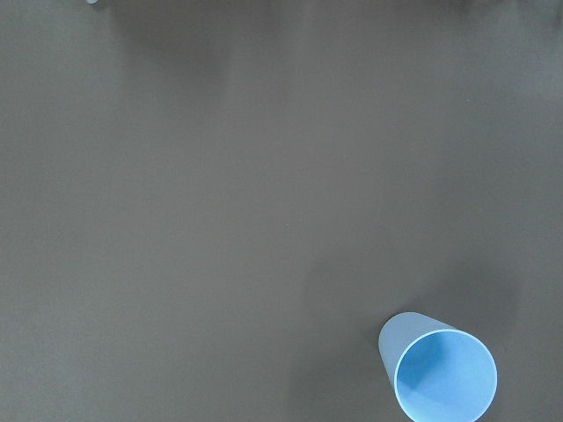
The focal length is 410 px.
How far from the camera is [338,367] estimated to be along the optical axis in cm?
37.7

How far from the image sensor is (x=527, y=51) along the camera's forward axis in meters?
0.376

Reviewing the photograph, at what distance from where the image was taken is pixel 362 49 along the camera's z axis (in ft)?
1.215

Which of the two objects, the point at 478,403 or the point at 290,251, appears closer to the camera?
the point at 478,403

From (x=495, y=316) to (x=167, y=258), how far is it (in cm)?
30.8

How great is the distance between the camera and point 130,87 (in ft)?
1.192

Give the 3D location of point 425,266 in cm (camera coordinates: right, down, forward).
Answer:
(13.2, 4.9, 37.8)

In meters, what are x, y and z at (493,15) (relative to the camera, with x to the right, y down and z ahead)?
(0.194, -0.182, 0.374)

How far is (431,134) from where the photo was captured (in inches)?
14.75

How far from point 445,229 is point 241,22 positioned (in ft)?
0.864

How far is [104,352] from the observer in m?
0.368

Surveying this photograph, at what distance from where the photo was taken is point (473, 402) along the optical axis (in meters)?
0.312

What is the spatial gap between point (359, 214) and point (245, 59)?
6.81 inches

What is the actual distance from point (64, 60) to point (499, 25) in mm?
394

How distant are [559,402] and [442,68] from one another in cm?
33.5

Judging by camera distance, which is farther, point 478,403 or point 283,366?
point 283,366

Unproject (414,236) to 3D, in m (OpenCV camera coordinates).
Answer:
(0.122, 0.021, 0.377)

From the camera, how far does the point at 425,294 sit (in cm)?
37.9

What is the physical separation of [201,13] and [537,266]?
0.386 meters

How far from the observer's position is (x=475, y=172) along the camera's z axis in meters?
0.377
